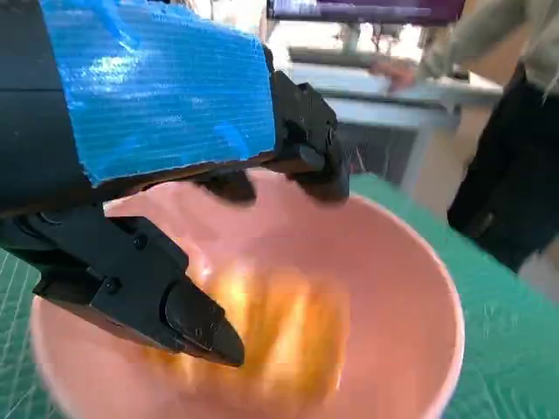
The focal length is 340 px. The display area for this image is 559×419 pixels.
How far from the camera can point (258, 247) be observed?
25.5 centimetres

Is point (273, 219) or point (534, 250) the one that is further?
point (534, 250)

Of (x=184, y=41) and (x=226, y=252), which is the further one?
(x=226, y=252)

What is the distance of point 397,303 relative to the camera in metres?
0.197

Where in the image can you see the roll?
(272, 335)

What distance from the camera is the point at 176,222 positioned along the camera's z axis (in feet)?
0.743

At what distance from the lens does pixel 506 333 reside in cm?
26.4

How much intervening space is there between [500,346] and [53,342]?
284 millimetres

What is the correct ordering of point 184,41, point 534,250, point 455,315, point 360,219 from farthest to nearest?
point 534,250 → point 360,219 → point 455,315 → point 184,41

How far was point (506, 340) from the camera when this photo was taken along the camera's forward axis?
258 millimetres

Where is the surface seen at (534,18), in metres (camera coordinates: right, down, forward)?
(0.539, -0.407, 0.717)

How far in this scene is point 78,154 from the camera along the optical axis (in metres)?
0.050

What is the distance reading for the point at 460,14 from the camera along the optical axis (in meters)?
1.016

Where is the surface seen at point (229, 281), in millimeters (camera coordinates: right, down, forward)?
(-34, 49, 239)

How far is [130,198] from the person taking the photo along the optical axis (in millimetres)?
202

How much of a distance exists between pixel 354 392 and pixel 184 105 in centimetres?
16.8

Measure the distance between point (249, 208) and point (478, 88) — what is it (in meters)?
0.979

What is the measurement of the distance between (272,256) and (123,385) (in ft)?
0.434

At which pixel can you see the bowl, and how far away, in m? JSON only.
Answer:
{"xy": [410, 289], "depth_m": 0.192}
